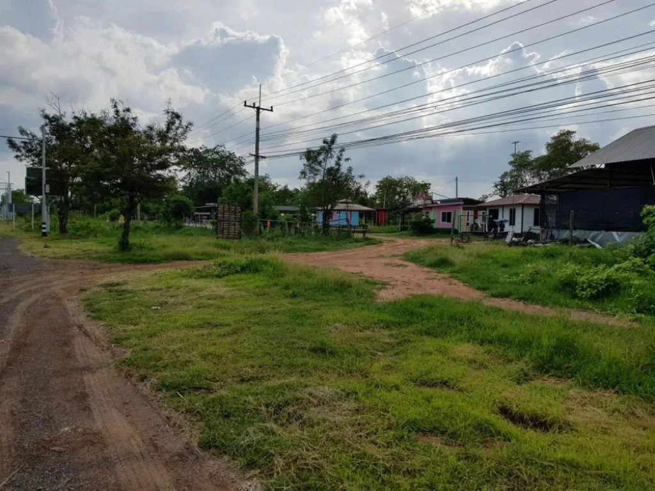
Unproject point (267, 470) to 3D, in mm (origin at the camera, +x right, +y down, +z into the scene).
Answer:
(-388, 1445, 2676)

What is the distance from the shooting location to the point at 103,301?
7902 millimetres

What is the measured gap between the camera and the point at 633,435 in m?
3.14

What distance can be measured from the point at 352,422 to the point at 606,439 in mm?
1852

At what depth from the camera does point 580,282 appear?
8570mm

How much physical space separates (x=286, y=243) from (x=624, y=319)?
649 inches

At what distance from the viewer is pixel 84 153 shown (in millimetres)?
23000

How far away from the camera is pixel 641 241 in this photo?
35.4 ft

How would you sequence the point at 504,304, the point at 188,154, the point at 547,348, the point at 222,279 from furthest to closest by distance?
the point at 188,154
the point at 222,279
the point at 504,304
the point at 547,348

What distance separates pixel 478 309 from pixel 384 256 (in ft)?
34.7

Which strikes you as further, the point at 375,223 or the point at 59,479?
the point at 375,223

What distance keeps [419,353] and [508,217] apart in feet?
88.9

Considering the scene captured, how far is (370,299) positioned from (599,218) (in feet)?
42.1

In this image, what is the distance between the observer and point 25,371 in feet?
14.3

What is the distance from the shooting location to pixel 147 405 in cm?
364

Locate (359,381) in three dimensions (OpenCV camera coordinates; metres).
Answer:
(0.30, 1.31, 4.01)

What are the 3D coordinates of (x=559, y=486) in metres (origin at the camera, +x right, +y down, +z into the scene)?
(1.38, 1.43, 2.47)

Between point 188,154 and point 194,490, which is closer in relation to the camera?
point 194,490

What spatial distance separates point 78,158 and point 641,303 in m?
27.0

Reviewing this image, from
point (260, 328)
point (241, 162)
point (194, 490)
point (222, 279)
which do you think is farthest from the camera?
point (241, 162)

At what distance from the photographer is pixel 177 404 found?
359 cm

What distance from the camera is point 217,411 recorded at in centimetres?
340

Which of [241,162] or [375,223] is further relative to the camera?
[241,162]
